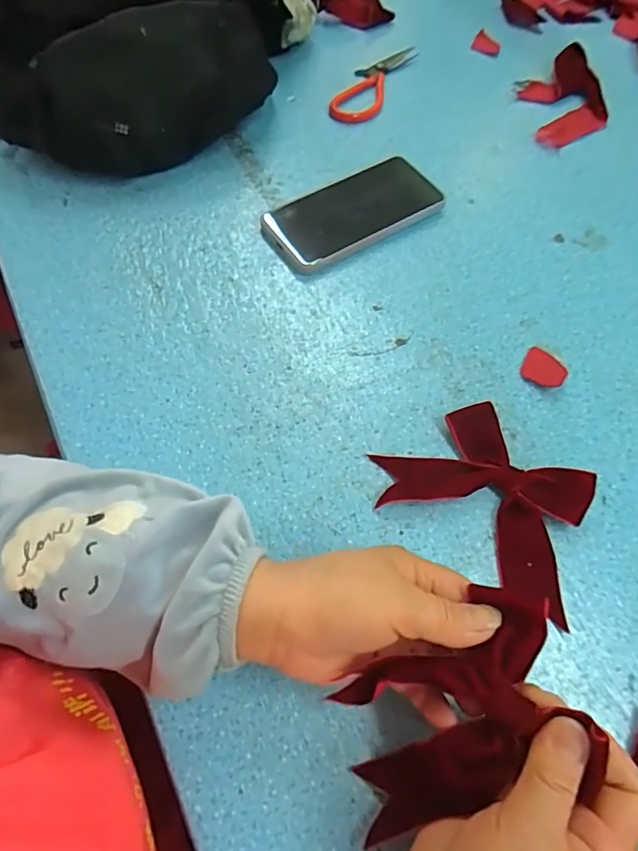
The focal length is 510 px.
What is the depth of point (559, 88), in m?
0.561
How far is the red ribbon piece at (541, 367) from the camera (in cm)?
41.1
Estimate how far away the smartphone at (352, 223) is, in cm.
47.4
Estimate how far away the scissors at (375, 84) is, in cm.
57.7
